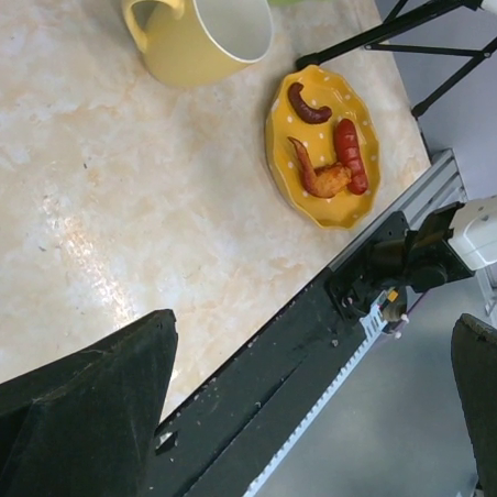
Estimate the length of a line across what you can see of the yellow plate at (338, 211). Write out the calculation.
Actual size ~ 19.0 cm
Edges: (319, 68), (325, 227)
Size in the image = sqrt((325 - 319)**2 + (227 - 68)**2) = 159 px
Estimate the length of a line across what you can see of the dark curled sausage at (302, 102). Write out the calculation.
Actual size ~ 5.4 cm
Edges: (288, 90), (324, 121)
Size in the image = sqrt((324 - 288)**2 + (121 - 90)**2) = 48 px
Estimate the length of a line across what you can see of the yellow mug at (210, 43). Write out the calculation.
Actual size ~ 11.1 cm
Edges: (136, 43), (271, 43)
Size in the image = 271 - 136 = 135 px
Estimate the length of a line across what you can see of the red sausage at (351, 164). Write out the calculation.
Actual size ~ 9.3 cm
Edges: (341, 120), (358, 194)
Size in the image = sqrt((358 - 341)**2 + (194 - 120)**2) = 76 px
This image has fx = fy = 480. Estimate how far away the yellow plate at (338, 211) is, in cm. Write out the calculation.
Distance = focal length * actual size / size in the image = 480 * 19.0 / 159 = 57.4 cm
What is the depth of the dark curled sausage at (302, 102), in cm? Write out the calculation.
Distance = focal length * actual size / size in the image = 480 * 5.4 / 48 = 54.0 cm
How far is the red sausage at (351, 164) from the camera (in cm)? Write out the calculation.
Distance = focal length * actual size / size in the image = 480 * 9.3 / 76 = 58.7 cm
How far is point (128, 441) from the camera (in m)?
0.112
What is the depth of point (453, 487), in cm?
75.9
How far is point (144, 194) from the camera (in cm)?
41.9
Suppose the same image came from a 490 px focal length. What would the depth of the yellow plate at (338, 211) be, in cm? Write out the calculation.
Distance = focal length * actual size / size in the image = 490 * 19.0 / 159 = 58.6 cm
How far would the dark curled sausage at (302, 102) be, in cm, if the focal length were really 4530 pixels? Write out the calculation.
Distance = focal length * actual size / size in the image = 4530 * 5.4 / 48 = 509.6 cm
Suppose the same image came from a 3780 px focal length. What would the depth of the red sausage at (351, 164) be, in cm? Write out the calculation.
Distance = focal length * actual size / size in the image = 3780 * 9.3 / 76 = 462.6 cm
